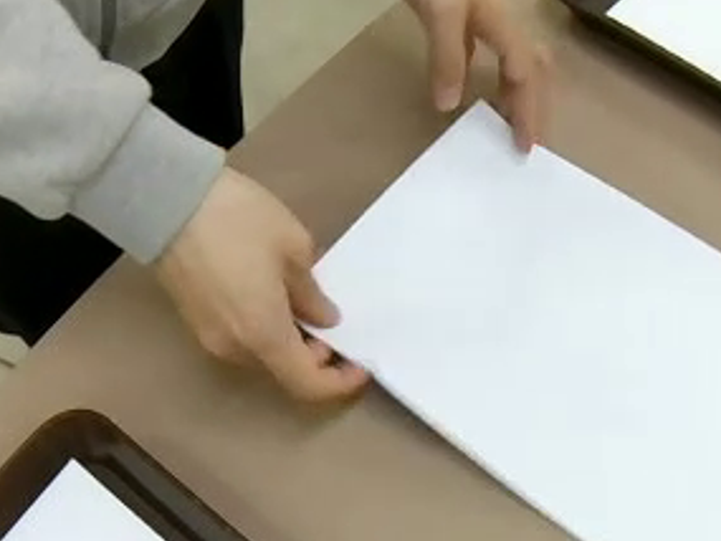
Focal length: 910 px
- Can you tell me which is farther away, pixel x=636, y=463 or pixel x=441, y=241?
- I think pixel x=441, y=241.
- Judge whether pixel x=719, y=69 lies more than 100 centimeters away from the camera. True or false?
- false
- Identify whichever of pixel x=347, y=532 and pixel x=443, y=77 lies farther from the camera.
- pixel x=443, y=77
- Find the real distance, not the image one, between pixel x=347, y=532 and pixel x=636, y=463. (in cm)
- Somewhere around 16.7 centimeters.
